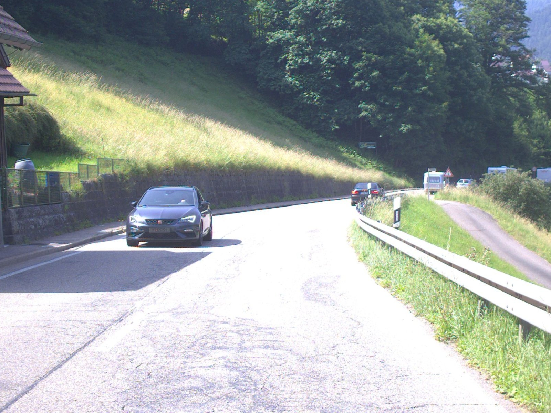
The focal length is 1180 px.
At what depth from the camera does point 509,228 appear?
235 ft

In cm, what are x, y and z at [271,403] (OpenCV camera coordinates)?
(-3, 136, 818)

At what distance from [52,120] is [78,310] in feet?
108

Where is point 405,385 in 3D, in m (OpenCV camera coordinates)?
(1.00, 1.37, 9.10)

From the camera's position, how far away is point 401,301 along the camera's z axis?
51.5 feet

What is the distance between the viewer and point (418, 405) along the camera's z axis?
27.2ft

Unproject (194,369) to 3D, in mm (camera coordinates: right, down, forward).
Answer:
(-667, 1326, 9659)

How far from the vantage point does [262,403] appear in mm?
8247

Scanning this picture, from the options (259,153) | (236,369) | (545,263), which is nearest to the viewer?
(236,369)

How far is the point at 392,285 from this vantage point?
17557 millimetres

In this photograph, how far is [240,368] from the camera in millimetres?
9747

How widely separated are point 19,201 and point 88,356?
17041 millimetres

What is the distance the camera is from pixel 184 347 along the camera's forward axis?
10939 mm

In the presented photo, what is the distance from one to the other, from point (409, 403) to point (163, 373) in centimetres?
217

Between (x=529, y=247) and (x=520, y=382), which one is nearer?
(x=520, y=382)

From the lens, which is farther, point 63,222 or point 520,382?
point 63,222

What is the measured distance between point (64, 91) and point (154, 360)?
48.0m

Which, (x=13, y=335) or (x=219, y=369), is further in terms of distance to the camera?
(x=13, y=335)

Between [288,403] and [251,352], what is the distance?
8.33ft

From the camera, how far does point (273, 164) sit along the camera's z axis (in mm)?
72839

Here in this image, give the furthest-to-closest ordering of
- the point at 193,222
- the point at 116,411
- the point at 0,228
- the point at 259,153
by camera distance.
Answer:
the point at 259,153 → the point at 193,222 → the point at 0,228 → the point at 116,411

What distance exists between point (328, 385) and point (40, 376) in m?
2.24

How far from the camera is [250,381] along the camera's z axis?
907cm
